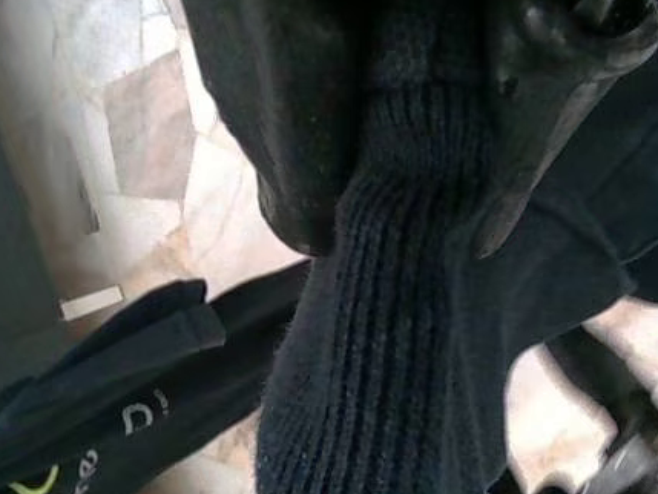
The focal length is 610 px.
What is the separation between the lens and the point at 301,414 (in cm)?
6.4

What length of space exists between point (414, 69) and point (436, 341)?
0.088 feet

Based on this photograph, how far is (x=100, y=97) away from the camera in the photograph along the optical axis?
1.301 m

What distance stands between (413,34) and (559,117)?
1.8 centimetres

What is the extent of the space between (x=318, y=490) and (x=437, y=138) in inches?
1.45

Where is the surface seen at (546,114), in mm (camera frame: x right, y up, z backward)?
(23, 14, -64)

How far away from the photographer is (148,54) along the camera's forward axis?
47.14 inches

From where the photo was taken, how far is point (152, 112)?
1227 mm

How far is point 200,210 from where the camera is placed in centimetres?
122.1

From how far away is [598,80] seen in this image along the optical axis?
2.44 inches

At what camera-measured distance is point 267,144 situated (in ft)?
0.232

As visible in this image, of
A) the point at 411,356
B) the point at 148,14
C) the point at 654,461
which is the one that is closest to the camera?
the point at 411,356

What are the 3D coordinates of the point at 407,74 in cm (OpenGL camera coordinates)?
(0.8, 1.7, -6.2)

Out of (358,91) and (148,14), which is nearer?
(358,91)

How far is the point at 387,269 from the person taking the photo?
6.0 centimetres

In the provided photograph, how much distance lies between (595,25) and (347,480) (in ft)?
0.164

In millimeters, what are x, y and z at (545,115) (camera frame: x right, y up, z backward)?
(23, 14, -64)

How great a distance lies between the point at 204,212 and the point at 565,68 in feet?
3.886

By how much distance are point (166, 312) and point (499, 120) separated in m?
0.611

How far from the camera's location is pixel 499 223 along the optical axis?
7.3 centimetres

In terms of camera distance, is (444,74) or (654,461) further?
(654,461)

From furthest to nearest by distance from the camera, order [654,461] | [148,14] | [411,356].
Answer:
[148,14] → [654,461] → [411,356]
